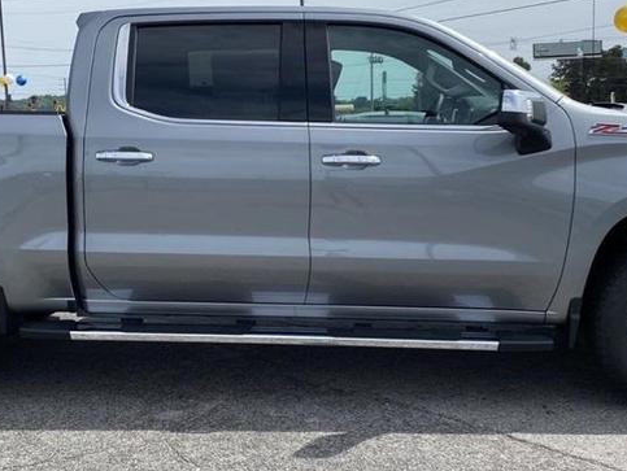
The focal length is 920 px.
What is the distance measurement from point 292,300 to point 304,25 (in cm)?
143

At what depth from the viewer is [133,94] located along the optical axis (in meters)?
4.70

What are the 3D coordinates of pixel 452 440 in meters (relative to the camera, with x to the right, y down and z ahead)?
(0.64, 0.94, 4.24)

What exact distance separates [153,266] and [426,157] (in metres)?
1.48

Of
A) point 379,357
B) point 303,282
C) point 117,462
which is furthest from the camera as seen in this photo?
point 379,357

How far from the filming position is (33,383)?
16.7 ft

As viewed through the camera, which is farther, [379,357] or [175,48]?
[379,357]

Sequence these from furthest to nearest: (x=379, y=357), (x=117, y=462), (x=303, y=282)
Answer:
(x=379, y=357) → (x=303, y=282) → (x=117, y=462)

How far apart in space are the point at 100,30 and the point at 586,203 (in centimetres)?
264

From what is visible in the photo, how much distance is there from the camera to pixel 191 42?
4.79 metres

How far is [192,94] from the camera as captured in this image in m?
4.71

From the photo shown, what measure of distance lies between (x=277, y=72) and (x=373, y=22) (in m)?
0.55

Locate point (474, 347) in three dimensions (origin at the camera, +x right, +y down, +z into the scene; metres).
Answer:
(0.77, 0.54, 4.45)

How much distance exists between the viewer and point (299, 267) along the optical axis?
462cm

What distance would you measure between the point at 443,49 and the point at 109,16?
1.76 m

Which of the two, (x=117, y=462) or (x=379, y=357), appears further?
(x=379, y=357)

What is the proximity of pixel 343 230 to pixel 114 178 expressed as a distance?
118cm

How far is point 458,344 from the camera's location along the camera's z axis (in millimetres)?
4459

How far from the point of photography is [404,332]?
4.57m

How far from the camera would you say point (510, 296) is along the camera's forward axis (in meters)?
4.68

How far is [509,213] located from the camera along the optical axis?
15.0 ft

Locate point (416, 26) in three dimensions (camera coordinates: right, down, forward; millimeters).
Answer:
(520, -1065, 4696)

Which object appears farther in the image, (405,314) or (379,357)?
(379,357)
